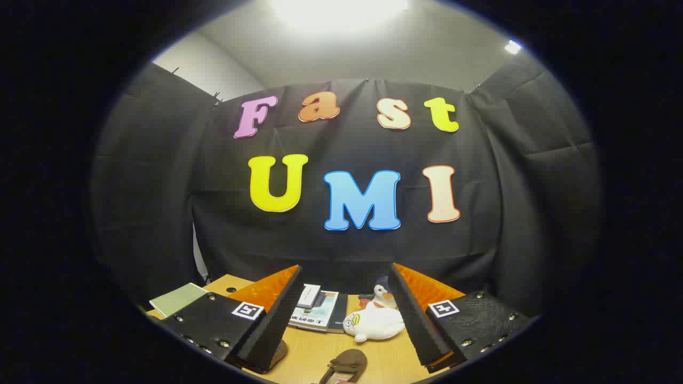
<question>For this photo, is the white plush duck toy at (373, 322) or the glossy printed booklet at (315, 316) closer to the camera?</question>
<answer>the white plush duck toy</answer>
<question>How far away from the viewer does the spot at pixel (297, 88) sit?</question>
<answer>34.8 inches</answer>
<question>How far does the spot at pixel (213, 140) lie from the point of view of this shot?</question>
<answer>35.2 inches</answer>
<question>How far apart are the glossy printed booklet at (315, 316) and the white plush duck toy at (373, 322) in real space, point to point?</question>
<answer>7.7 inches</answer>
